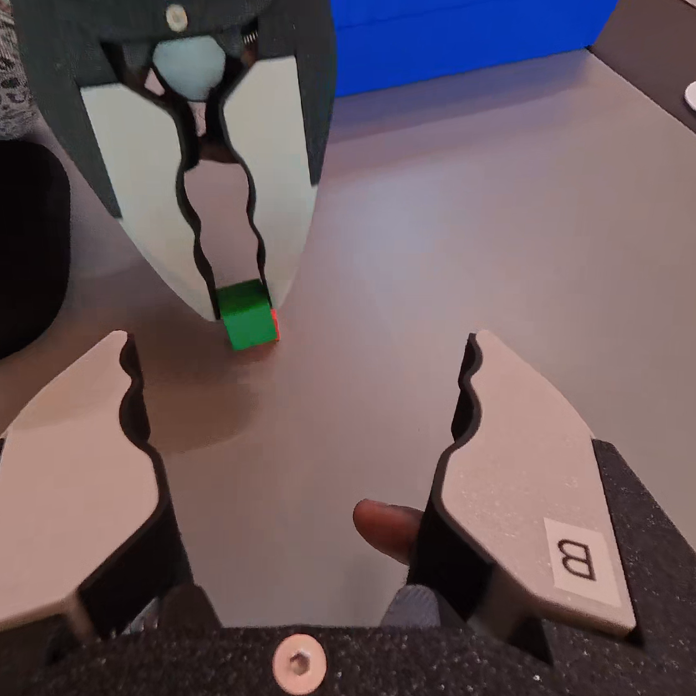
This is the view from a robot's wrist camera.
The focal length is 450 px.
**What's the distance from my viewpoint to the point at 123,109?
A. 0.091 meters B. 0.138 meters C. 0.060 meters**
B. 0.138 meters

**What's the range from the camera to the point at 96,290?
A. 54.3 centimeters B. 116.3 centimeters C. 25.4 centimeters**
C. 25.4 centimeters

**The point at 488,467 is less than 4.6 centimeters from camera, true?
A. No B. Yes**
A. No

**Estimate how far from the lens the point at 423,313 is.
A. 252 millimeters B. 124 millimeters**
A. 252 millimeters

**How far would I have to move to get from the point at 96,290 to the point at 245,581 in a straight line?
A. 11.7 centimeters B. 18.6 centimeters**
B. 18.6 centimeters

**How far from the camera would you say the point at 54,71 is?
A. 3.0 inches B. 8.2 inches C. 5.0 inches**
C. 5.0 inches

